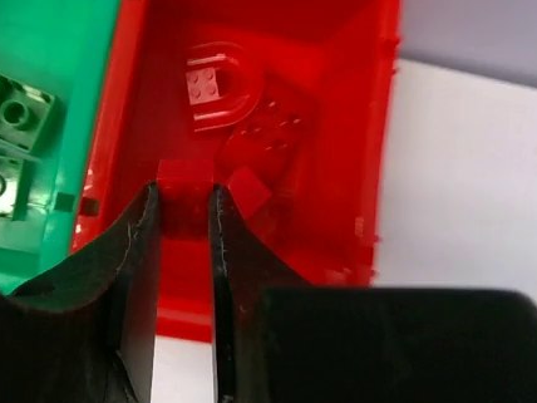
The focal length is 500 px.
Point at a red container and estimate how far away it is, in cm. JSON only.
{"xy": [256, 50], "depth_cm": 28.3}
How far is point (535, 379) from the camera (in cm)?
3.1
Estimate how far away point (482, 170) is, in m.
0.30
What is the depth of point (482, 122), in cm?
30.1
